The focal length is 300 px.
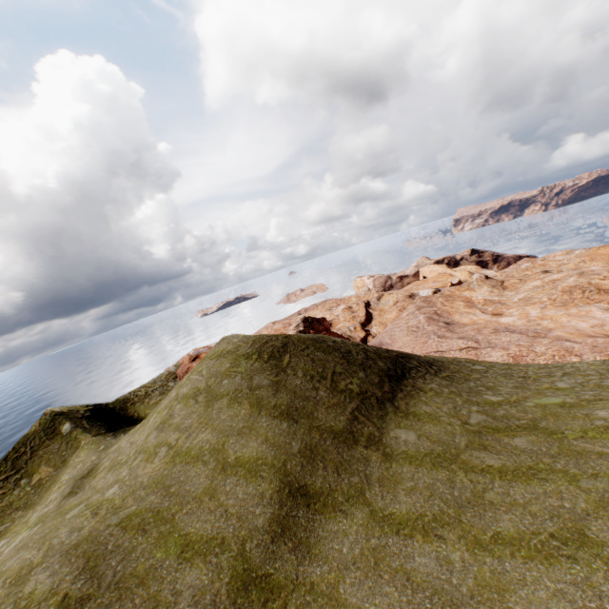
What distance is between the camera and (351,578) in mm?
8422

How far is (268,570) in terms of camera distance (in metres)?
9.02

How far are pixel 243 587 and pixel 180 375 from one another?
105 ft

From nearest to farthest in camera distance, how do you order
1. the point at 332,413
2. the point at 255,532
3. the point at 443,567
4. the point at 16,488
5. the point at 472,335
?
1. the point at 443,567
2. the point at 255,532
3. the point at 332,413
4. the point at 16,488
5. the point at 472,335

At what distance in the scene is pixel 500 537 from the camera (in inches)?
339

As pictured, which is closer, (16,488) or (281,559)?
(281,559)

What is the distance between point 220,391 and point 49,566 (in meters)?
8.53

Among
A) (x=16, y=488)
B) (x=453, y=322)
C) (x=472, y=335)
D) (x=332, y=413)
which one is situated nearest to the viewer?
(x=332, y=413)

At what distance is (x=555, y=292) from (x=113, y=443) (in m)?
49.3

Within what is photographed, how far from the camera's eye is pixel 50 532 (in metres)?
11.7

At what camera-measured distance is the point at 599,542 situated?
773 centimetres

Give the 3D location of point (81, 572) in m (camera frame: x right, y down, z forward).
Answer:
(-6.74, 8.10, 9.20)

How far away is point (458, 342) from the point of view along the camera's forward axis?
32.5 m

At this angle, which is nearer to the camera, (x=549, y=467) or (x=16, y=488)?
(x=549, y=467)

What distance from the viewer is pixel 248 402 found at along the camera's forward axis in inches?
603

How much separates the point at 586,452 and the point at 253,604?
1223 centimetres

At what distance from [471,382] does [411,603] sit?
15.5 metres

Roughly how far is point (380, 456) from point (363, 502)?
2384mm

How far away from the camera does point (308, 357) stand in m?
18.5

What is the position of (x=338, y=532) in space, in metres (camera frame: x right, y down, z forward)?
(1.09, 7.37, 9.85)

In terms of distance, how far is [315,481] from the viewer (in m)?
11.6

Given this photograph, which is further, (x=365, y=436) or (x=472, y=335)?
(x=472, y=335)

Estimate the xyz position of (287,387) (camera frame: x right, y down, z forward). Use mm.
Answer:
(-879, 4396, 16078)
